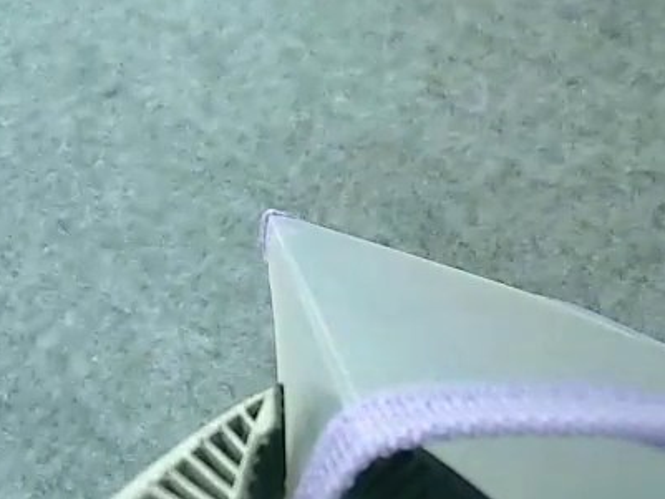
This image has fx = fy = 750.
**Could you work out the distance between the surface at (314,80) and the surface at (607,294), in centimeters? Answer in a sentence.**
The surface at (314,80) and the surface at (607,294) are 18 cm apart.

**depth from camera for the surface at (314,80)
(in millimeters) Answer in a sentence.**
In camera coordinates, the surface at (314,80) has a depth of 386 mm.

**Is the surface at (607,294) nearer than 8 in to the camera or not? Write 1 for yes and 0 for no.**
0

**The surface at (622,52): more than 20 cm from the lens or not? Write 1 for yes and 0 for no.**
1

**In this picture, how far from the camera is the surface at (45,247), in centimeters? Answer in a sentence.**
From the lens, the surface at (45,247) is about 36 cm away.

